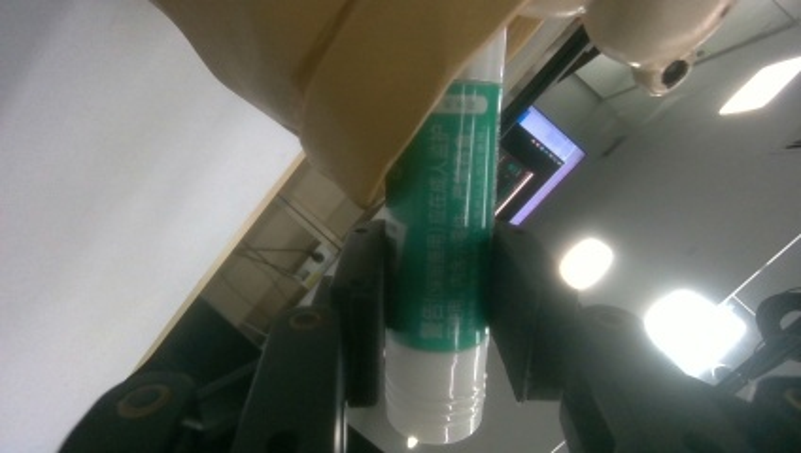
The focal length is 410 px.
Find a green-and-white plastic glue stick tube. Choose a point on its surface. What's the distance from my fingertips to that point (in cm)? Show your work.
Where the fingertips would meet: pixel (432, 250), depth: about 11.2 cm
Green-and-white plastic glue stick tube: pixel (441, 180), depth: about 7.3 cm
Forward = object depth - fingertip depth = 7.3 - 11.2 = -3.9 cm
Right of the fingertips: about -0.2 cm
Down from the fingertips: about -1.5 cm
Distance = sqrt(forward^2 + right^2 + down^2) = sqrt((-3.9)^2 + (-0.2)^2 + (-1.5)^2) = 4.2 cm
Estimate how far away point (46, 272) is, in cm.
15.0
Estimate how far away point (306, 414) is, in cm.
4.7
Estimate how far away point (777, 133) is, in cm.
293.1
